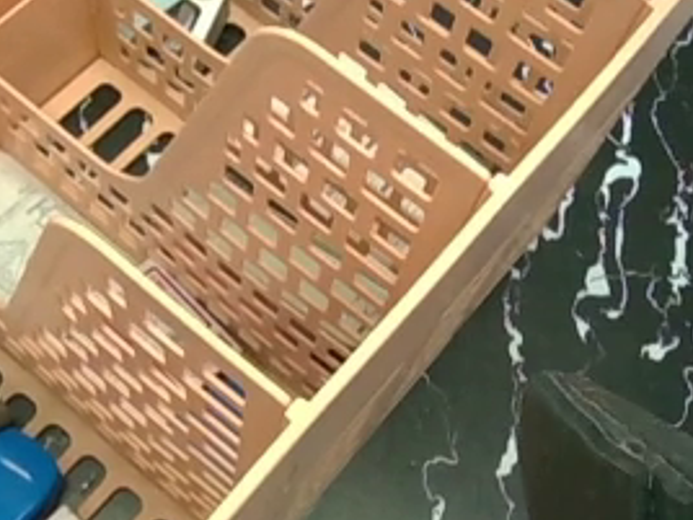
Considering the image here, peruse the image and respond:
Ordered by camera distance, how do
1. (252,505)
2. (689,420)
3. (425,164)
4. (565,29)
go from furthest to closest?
(689,420) → (565,29) → (425,164) → (252,505)

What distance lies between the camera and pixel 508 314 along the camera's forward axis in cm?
55.2

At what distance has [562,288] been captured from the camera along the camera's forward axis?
1.846ft

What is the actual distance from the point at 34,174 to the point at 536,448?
1.458 feet

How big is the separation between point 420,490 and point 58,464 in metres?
0.18

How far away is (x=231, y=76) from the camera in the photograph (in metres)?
0.32

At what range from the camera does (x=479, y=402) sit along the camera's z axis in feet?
1.74

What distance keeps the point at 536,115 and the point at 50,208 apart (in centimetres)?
27.0

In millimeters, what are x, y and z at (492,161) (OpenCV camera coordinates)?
(59, -40, 420)

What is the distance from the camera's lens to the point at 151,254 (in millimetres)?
507

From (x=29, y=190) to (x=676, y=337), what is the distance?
1.167 feet

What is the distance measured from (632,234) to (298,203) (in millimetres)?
292

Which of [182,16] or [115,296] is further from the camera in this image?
[182,16]

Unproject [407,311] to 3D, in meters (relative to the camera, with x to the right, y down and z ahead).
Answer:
(0.014, 0.012, 0.246)

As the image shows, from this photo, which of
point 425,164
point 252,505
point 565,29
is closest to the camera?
point 252,505

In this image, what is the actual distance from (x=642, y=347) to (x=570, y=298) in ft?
0.15

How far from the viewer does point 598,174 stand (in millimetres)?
596

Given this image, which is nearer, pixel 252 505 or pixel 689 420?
pixel 252 505

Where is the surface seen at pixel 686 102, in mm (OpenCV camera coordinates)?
(204, -95, 626)

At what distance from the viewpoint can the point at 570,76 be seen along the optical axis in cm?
36.2

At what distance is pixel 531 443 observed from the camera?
0.485 ft

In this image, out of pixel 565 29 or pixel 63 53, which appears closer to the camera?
pixel 565 29

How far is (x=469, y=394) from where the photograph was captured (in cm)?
53.1
